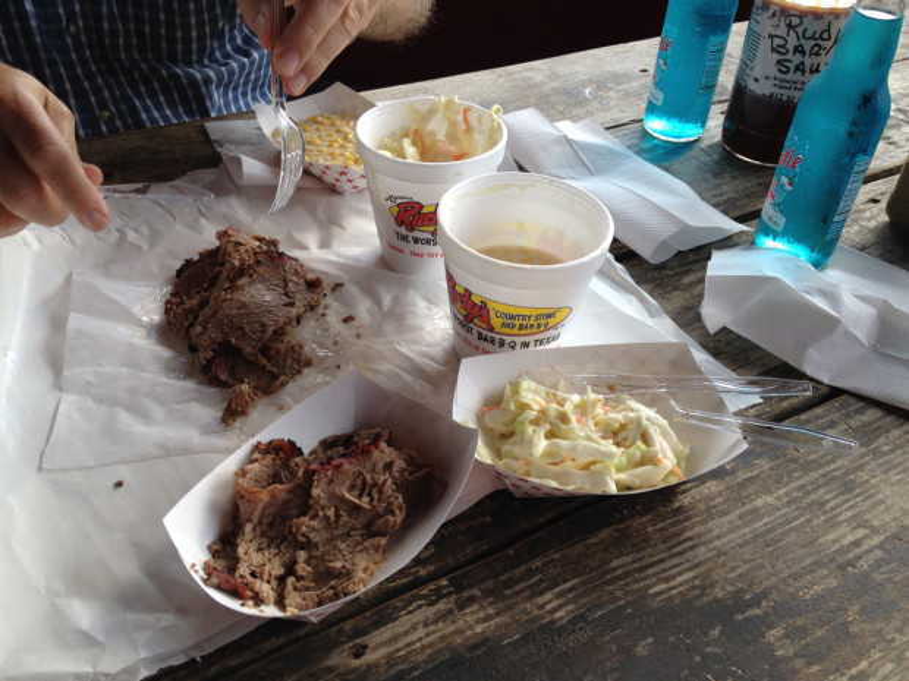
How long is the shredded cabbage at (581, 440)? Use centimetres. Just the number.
9.1

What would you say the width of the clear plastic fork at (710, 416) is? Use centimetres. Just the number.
2.2

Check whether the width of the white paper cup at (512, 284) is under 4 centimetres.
no

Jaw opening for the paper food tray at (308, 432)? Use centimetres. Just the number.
8.7

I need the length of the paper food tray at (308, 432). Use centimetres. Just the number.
14.3

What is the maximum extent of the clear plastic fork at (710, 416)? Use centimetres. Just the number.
15.4

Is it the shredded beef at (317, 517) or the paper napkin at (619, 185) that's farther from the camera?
paper napkin

